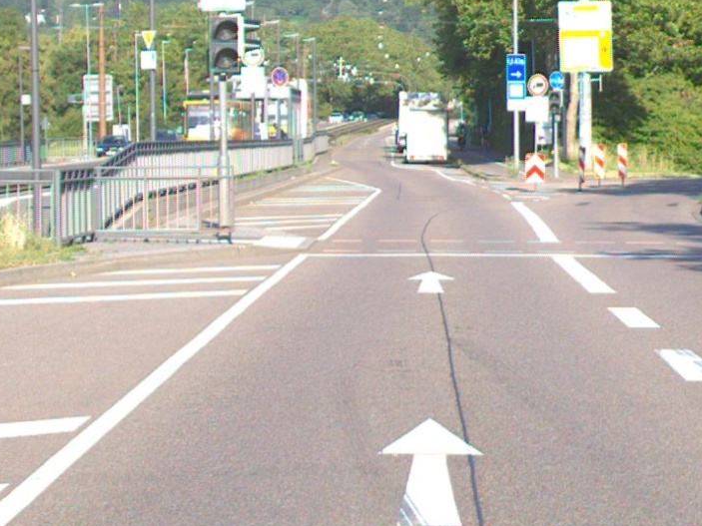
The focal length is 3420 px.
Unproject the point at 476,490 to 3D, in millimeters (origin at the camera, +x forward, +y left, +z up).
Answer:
(14482, -534, -958)

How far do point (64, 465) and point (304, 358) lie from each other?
6981 millimetres

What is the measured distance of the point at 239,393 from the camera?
19.4 meters

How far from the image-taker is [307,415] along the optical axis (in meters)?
17.9

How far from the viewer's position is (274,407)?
18.5 metres

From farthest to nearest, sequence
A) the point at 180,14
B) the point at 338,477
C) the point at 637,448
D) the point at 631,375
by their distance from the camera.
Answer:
the point at 180,14
the point at 631,375
the point at 637,448
the point at 338,477

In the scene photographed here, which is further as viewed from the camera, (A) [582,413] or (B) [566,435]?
(A) [582,413]

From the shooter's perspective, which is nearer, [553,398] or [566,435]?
[566,435]

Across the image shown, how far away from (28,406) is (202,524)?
520 cm

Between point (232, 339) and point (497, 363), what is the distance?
282 cm

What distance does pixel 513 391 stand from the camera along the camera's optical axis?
64.6 feet

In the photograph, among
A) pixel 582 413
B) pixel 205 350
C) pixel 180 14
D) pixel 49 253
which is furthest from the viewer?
pixel 180 14

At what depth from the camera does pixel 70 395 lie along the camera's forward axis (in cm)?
1921

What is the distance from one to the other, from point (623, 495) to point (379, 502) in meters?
1.04

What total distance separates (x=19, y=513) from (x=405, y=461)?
2.56 meters

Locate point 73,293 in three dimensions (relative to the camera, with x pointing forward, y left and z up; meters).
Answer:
(29.66, 2.39, -0.27)

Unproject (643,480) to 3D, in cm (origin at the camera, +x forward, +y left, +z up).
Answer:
(1486, -127, -94)

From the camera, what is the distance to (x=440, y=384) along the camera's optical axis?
65.8 feet

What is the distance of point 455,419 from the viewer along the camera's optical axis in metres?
17.7

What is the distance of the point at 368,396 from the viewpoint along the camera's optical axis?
19.2 m

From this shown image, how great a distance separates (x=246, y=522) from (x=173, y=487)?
51.5 inches

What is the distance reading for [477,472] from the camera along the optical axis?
15.1 metres

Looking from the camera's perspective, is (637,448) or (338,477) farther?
(637,448)
